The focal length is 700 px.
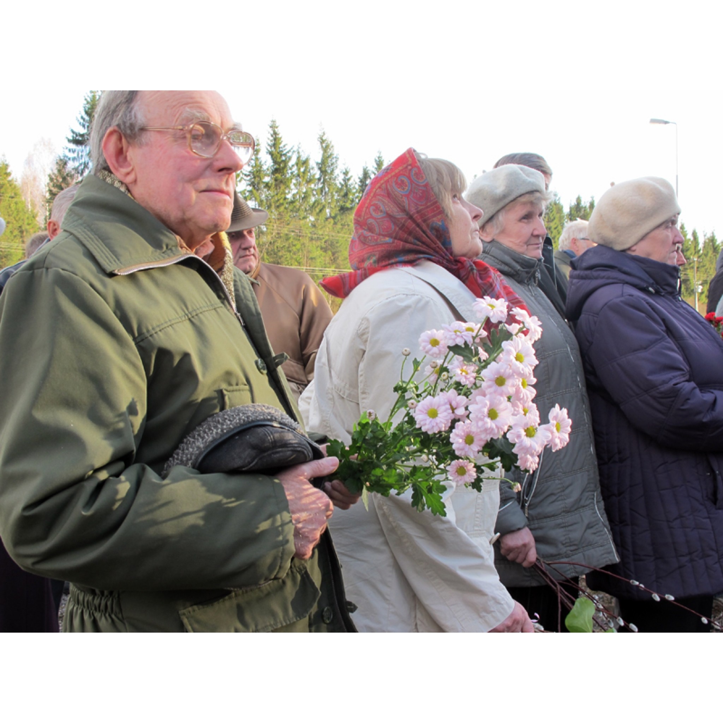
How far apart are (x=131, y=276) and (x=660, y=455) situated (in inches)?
91.7

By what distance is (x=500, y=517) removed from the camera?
102 inches

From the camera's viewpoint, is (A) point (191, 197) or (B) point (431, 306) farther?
(B) point (431, 306)

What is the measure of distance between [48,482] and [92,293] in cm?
35

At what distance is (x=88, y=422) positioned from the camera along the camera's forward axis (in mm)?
1242

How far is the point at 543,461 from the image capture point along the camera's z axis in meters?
2.81

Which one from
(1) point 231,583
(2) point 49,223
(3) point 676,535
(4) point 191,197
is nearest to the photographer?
(1) point 231,583

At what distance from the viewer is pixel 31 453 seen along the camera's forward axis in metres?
1.20

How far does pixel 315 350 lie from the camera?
4.09 metres

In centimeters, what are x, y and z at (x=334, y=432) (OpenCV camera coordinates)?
(-8, 22, 217)

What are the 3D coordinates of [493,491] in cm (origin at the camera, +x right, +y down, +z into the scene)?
(40, 39, 213)

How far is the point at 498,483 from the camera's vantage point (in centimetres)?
214

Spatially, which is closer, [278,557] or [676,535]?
[278,557]

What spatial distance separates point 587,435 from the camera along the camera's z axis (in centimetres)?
292

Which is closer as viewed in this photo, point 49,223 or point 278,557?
point 278,557

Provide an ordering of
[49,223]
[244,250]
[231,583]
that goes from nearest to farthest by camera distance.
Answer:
[231,583], [49,223], [244,250]

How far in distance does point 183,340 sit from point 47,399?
30 cm

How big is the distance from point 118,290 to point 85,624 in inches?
26.9

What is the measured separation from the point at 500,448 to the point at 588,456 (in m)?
1.60

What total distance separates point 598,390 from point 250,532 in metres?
2.11

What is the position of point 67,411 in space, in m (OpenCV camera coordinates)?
(-0.51, 0.09, 1.23)

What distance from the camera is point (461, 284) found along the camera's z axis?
2.29m

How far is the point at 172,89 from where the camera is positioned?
1606mm
